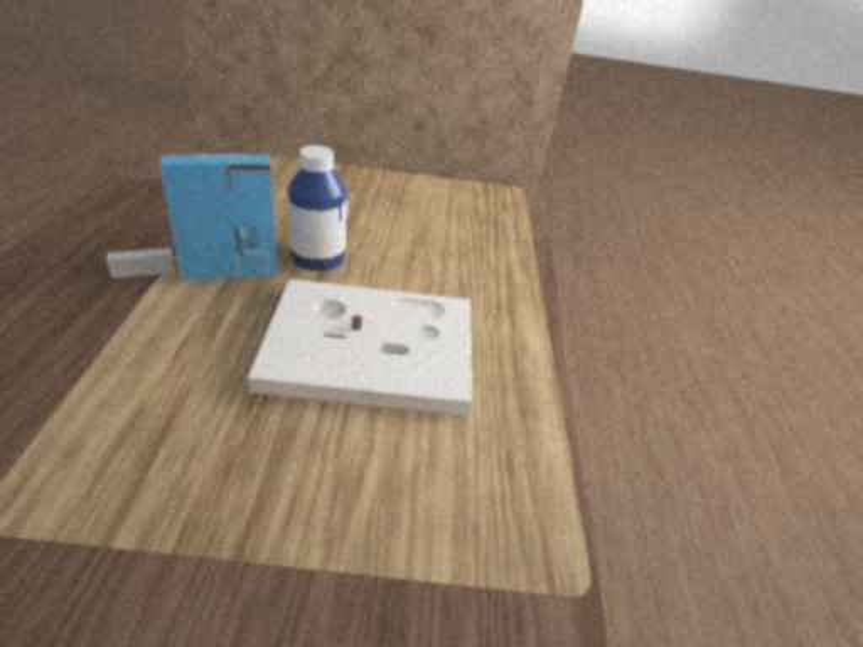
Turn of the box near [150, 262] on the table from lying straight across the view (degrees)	20 deg
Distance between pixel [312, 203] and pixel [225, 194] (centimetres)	8 cm
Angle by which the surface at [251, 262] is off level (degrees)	90 deg
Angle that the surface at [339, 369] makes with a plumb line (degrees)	90 deg
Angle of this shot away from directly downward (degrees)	52 deg
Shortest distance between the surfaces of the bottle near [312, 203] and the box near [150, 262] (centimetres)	11 cm
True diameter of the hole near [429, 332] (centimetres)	2 cm
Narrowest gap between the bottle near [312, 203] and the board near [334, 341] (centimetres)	4 cm
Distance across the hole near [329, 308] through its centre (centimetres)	3 cm
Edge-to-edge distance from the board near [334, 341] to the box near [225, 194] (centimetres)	3 cm
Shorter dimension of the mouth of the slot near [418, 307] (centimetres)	3 cm
